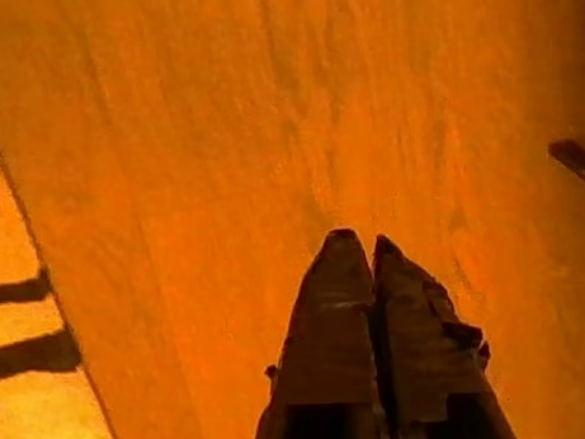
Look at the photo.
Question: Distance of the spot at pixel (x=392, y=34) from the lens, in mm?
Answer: Approx. 654 millimeters

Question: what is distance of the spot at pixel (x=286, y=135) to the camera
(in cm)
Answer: Approx. 66.6 centimeters

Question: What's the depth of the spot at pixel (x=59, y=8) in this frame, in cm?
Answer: Approx. 59.6 centimeters

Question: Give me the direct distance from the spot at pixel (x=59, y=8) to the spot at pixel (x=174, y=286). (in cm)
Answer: Approx. 23.4 centimeters

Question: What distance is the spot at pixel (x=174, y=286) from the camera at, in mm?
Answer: Approx. 693 millimeters

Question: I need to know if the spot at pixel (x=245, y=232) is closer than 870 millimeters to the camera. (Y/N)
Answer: Y

